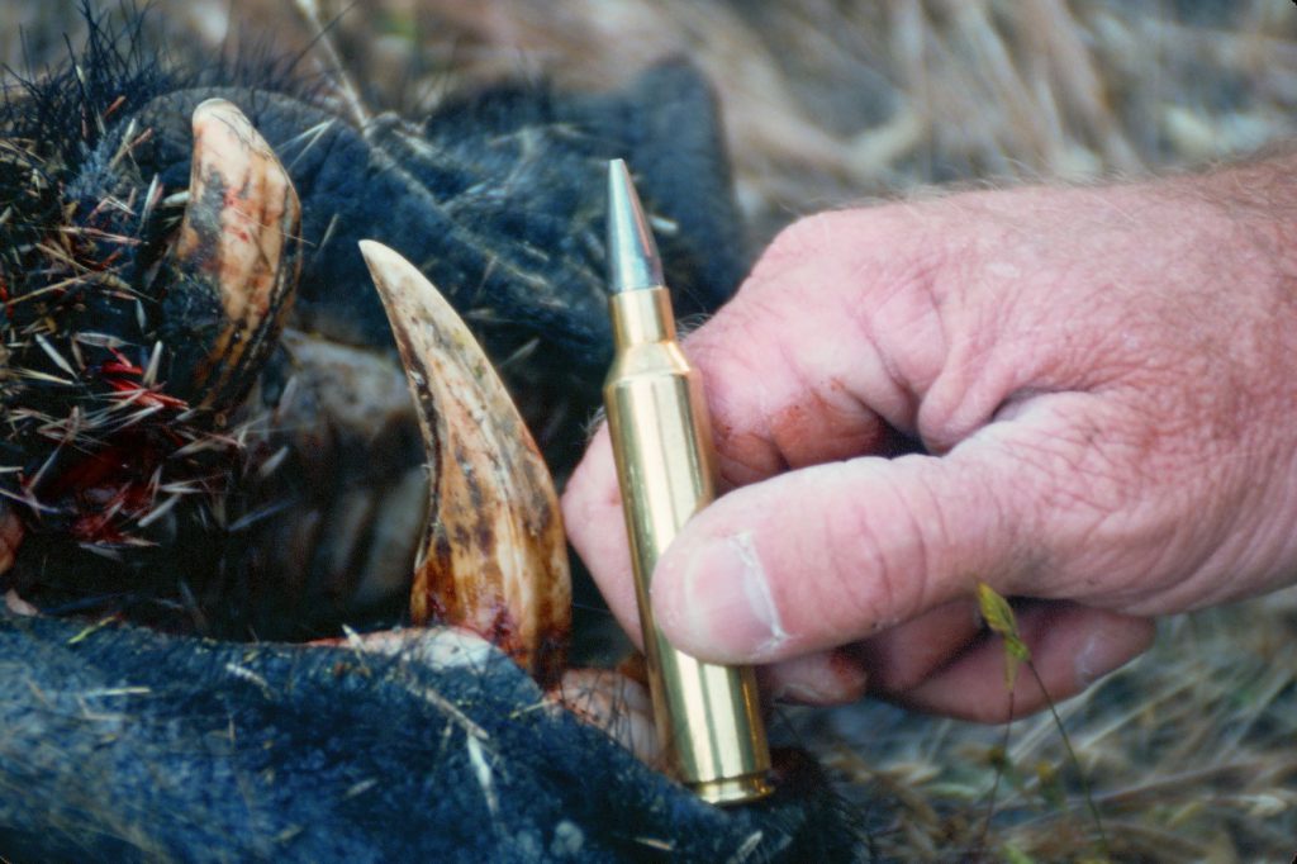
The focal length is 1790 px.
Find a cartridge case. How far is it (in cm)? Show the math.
Position in the image: (654, 521)
Endpoints: (631, 290), (720, 801)
Size in pixels = sqrt((720 - 631)^2 + (801 - 290)^2) = 519 px
Actual size ≈ 6.4 cm
Distance from the camera = focal length * actual size / size in pixels = 1790 * 6.4 / 519 = 22.1 cm
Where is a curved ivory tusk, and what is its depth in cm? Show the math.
Position in the image: (478, 485)
Endpoints: (380, 245), (536, 677)
Size in pixels = sqrt((536 - 380)^2 + (677 - 245)^2) = 459 px
Actual size ≈ 5.7 cm
Distance from the camera = focal length * actual size / size in pixels = 1790 * 5.7 / 459 = 22.2 cm
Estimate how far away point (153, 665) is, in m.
0.21
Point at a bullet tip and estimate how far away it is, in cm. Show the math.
Position in the image: (630, 236)
Endpoints: (616, 160), (639, 288)
Size in pixels = sqrt((639 - 616)^2 + (288 - 160)^2) = 130 px
Actual size ≈ 1.7 cm
Distance from the camera = focal length * actual size / size in pixels = 1790 * 1.7 / 130 = 23.4 cm
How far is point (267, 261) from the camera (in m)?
0.23
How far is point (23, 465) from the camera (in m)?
0.22
